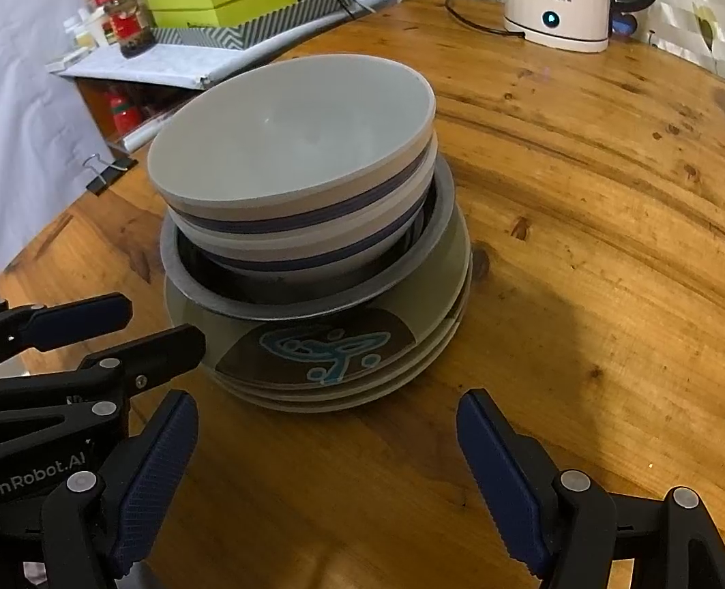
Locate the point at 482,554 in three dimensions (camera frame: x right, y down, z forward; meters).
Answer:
(0.049, 0.101, 0.137)

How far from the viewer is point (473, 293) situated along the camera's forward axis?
0.210 metres

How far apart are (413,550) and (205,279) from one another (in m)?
0.136

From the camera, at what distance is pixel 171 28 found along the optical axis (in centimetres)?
53.6

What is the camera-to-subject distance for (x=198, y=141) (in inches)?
6.35

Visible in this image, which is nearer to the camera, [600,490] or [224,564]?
[600,490]

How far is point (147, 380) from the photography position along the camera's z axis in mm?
132

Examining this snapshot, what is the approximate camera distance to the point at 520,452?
0.086 meters

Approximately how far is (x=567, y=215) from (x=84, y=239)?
35.0cm

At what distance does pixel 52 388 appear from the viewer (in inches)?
3.80

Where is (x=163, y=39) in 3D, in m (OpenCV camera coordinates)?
(-0.348, -0.458, 0.587)

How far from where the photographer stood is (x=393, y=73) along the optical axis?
15.9 cm

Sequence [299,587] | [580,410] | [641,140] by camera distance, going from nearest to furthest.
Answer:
[299,587]
[580,410]
[641,140]

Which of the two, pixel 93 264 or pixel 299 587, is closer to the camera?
pixel 299 587

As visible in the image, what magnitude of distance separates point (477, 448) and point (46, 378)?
126 millimetres

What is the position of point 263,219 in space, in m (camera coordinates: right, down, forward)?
(-0.029, -0.022, 0.120)

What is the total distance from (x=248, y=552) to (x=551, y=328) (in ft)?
0.564

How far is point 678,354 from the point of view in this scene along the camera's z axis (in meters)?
0.172

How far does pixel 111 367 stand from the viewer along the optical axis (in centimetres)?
11.5

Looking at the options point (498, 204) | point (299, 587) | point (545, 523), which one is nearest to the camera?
point (545, 523)

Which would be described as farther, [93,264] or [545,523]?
[93,264]

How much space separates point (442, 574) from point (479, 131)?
0.950ft

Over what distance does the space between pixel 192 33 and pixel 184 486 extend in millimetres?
627
